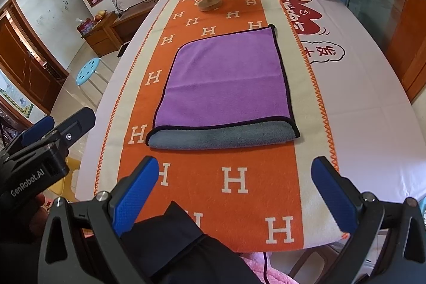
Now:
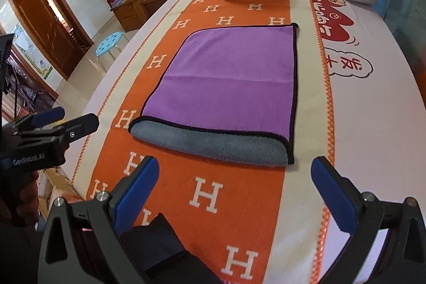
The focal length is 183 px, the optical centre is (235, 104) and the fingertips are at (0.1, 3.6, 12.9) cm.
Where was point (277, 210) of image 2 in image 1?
[296, 177]
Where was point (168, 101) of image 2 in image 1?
[178, 110]
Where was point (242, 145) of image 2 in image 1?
[255, 131]
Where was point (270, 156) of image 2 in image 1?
[280, 134]
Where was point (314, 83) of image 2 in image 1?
[299, 72]
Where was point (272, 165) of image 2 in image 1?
[283, 142]
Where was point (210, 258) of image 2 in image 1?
[253, 233]
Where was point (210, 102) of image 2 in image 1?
[217, 103]
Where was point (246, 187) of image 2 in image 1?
[267, 164]
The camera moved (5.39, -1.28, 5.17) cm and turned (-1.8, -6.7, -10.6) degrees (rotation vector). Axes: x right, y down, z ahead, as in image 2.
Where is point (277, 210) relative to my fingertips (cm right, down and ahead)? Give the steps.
Match in image 1: (296, 177)
Lens distortion: noticeable, but triangulation still works here
Without the rotation = (296, 177) rotated by (1.8, 6.7, 10.6) degrees = (305, 186)
Parallax in x = 305 - 277 = 28 px
Pixels from centre = 305 - 235 = 70 px
Depth = (focal length × move right - pixels from centre × move ahead) / parallax = (183 × 5.39 - 70 × 5.17) / 28 = (986.37 - 361.9) / 28 = 624.47 / 28 = 22.3 cm
Right of the camera ≈ 5.9 cm
Down from the camera ≈ 15.1 cm
Offset = (right, down, depth) - fingertips = (5.9, 15.1, 22.3) - (0.1, 3.6, 12.9) = (5.8, 11.5, 9.4) cm
Between the fingers? no
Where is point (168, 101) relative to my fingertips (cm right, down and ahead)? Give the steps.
Match in image 1: (178, 110)
Lens distortion: small
Without the rotation = (178, 110) rotated by (1.8, 6.7, 10.6) degrees = (201, 96)
Parallax in x = 201 - 168 = 33 px
Pixels from centre = 201 - 235 = -34 px
Depth = (focal length × move right - pixels from centre × move ahead) / parallax = (183 × 5.39 - (-34) × 5.17) / 33 = (986.37 - (-175.78)) / 33 = 1162.15 / 33 = 35.2 cm
Right of the camera ≈ -13.4 cm
Down from the camera ≈ -0.5 cm
Offset = (right, down, depth) - fingertips = (-13.4, -0.5, 35.2) - (0.1, 3.6, 12.9) = (-13.5, -4.1, 22.3) cm
Between the fingers? no
